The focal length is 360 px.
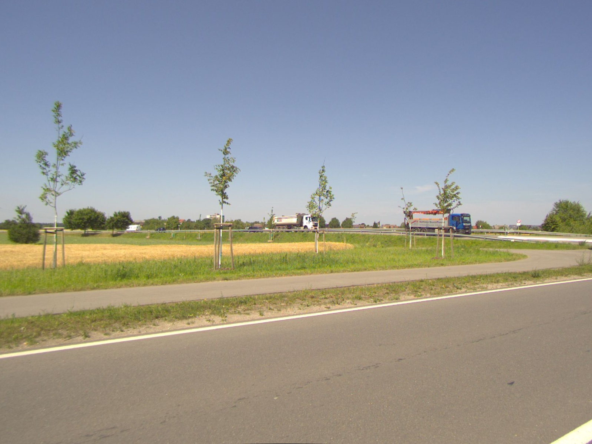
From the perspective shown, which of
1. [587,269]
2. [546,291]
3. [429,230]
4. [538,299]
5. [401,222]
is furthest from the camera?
[401,222]

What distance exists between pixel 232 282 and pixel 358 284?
3568 mm

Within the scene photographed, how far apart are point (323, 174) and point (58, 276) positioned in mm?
17589

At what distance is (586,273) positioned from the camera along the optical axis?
11.5 metres

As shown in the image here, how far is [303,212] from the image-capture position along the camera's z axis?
70179 mm

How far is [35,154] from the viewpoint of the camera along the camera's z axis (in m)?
14.7

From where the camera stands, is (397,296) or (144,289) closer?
(397,296)

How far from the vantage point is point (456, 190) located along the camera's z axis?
2008cm

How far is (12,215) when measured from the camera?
60933 mm

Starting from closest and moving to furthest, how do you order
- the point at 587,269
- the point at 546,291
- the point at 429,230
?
the point at 546,291 → the point at 587,269 → the point at 429,230

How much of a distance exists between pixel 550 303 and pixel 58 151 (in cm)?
1653

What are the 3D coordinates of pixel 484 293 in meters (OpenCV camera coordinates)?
(4.13, 1.51, 8.10)

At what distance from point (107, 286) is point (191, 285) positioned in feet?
7.12

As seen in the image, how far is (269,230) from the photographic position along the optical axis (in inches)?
2780

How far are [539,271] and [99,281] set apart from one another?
13647 millimetres

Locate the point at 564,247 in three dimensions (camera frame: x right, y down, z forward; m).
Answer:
(19.37, 1.80, 26.80)

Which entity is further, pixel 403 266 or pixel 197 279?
pixel 403 266

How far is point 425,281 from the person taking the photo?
985cm

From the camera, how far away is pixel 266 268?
528 inches

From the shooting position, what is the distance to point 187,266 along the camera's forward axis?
12.7 meters

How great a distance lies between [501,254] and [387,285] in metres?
15.5

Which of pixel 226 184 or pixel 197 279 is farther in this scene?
pixel 226 184

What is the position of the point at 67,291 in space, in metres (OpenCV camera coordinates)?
(-5.69, 1.66, 8.92)
